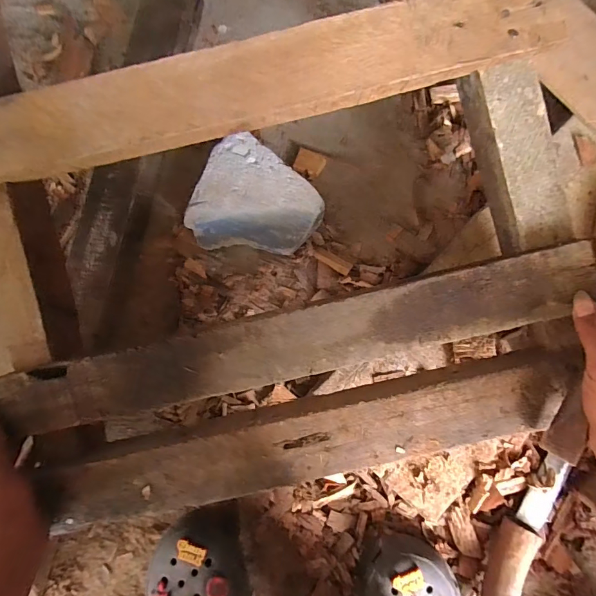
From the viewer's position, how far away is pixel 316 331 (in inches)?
13.39

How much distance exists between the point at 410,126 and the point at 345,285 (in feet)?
0.711

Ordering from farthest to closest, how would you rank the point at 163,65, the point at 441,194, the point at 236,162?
the point at 441,194 → the point at 236,162 → the point at 163,65

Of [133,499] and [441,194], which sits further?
[441,194]

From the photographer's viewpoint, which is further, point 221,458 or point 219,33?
point 219,33

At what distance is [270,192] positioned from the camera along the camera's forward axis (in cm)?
42.1

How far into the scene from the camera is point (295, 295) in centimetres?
48.5

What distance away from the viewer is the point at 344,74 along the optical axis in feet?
1.032

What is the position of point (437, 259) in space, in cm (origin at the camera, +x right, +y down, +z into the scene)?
(16.1, -4.4, 46.3)

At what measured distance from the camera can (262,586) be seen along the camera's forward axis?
46.6 centimetres

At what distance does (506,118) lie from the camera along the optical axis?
0.334m

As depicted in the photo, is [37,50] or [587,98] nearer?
[587,98]

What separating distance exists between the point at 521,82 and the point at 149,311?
471 millimetres

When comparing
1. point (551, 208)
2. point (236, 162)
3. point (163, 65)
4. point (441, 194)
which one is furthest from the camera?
point (441, 194)

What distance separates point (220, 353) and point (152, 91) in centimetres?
21.8

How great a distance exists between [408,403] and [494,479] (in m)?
0.175

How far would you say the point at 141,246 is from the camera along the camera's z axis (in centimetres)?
49.0

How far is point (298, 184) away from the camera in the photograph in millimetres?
423

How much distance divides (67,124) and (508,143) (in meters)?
0.358

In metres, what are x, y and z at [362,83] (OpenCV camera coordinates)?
(0.050, -0.169, 0.316)

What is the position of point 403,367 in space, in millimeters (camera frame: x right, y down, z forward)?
(115, 76, 440)

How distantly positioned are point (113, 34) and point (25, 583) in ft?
1.988

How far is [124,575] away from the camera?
1.530ft
